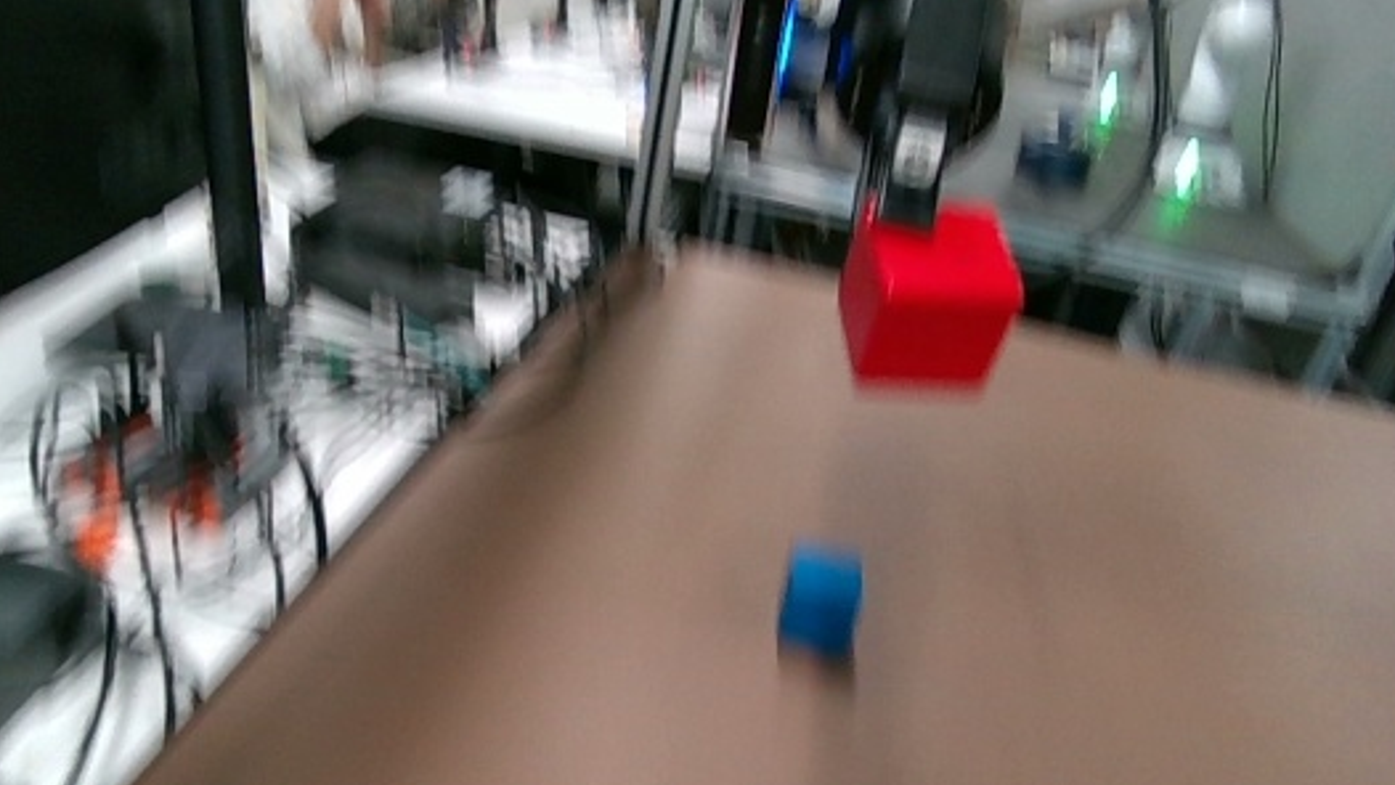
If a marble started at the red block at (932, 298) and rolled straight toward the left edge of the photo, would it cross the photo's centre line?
yes
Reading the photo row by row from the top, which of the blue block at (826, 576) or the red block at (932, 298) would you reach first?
the red block
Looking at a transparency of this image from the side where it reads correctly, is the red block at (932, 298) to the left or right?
right
